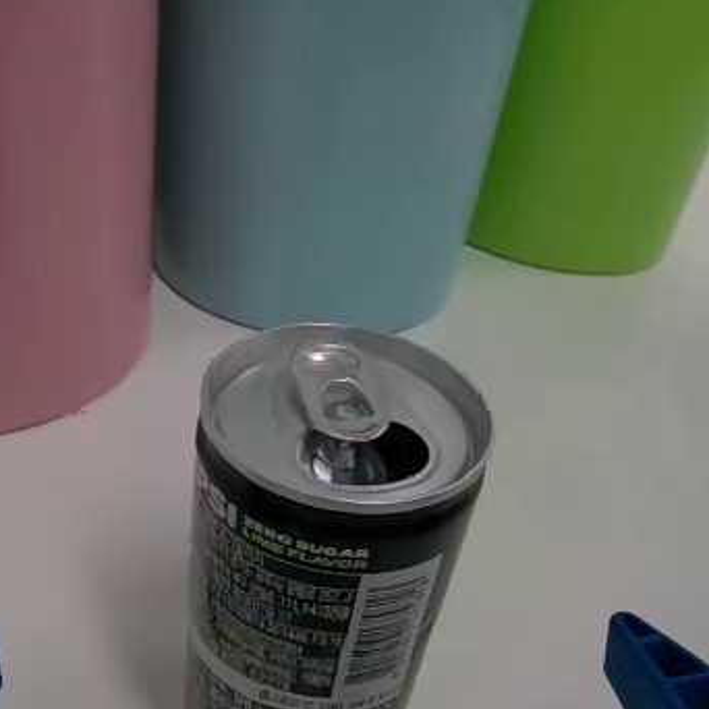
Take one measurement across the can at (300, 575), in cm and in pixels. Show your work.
True size ~ 4.9 cm
Opposite edges: (188, 562), (446, 592)
Size in the image = sqrt((446 - 188)**2 + (592 - 562)**2) = 260 px
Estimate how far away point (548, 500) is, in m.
0.29
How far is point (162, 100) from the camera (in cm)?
32.2
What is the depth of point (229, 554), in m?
0.14
